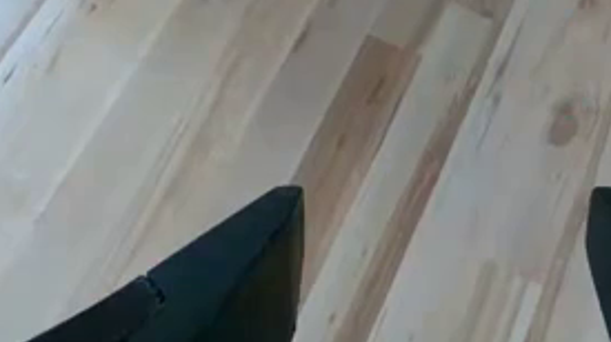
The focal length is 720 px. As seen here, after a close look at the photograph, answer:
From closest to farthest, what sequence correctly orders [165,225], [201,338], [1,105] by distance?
1. [201,338]
2. [165,225]
3. [1,105]

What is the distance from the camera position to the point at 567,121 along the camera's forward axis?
1.588 ft

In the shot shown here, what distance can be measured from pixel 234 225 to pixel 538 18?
0.470 metres

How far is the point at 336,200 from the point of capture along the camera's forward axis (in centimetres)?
47.9

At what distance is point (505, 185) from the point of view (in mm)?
474

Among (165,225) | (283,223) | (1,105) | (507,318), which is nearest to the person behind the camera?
(283,223)

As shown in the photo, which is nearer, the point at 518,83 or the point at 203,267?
the point at 203,267

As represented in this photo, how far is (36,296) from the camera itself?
0.475 m

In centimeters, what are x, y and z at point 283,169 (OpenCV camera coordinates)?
(-1.3, -0.2, 48.8)

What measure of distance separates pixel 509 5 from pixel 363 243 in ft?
0.684

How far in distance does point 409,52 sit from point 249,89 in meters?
0.116

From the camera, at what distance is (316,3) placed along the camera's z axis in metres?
0.525

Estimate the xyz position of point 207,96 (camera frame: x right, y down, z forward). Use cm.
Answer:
(-6.6, -5.2, 50.8)

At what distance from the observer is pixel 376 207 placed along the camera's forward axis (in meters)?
0.476

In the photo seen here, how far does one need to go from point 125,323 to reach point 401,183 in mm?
418

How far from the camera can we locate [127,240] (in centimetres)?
48.1

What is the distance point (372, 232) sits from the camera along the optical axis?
471 millimetres

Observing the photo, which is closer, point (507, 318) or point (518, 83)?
point (507, 318)

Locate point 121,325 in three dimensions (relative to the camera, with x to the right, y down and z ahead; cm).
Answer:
(-1.6, 1.4, 6.9)

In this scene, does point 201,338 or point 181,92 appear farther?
point 181,92

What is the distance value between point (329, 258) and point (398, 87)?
0.420 feet

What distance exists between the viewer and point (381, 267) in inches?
18.28

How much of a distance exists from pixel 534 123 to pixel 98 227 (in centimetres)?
29.7
